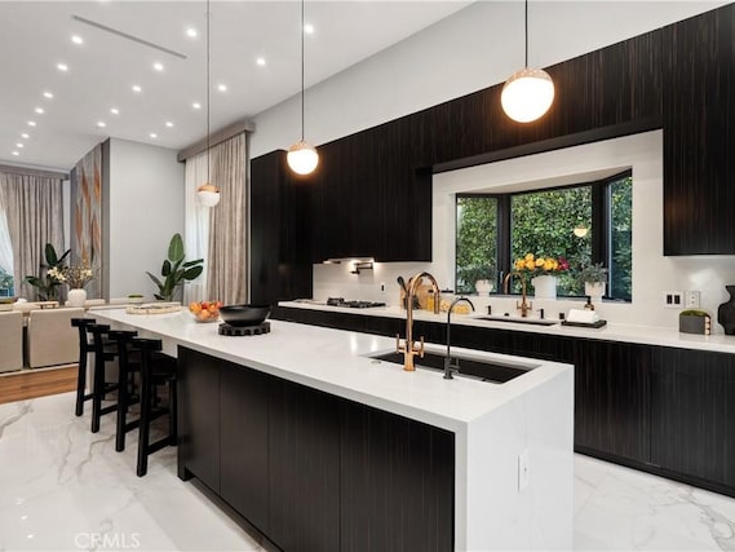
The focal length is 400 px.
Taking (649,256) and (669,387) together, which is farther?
(649,256)

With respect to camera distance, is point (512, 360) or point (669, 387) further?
point (669, 387)

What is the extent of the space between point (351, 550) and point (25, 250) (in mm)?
11339

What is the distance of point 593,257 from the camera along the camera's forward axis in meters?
3.39

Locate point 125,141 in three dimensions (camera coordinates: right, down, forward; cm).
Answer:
(-454, -253, 753)

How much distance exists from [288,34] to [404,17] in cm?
124

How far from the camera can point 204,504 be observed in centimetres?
228

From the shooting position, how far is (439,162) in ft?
12.5

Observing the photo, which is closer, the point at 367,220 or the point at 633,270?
the point at 633,270

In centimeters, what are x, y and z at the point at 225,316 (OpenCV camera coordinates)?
(-92, 26, 260)

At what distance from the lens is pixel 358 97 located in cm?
499

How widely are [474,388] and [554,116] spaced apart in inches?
98.3

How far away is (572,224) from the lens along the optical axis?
356 cm

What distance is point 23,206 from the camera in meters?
9.34

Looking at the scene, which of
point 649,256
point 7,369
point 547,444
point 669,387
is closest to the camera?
point 547,444

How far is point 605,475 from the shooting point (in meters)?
2.55

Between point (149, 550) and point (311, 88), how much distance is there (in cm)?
540

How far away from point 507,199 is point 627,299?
142 centimetres

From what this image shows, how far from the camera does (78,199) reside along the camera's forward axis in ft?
29.8

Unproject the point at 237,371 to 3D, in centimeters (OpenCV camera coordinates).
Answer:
(-67, 49, 207)

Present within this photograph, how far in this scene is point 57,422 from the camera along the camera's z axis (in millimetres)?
3574

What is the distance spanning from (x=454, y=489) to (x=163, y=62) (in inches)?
218

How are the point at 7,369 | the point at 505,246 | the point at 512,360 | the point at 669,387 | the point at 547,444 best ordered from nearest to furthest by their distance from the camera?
the point at 547,444, the point at 512,360, the point at 669,387, the point at 505,246, the point at 7,369
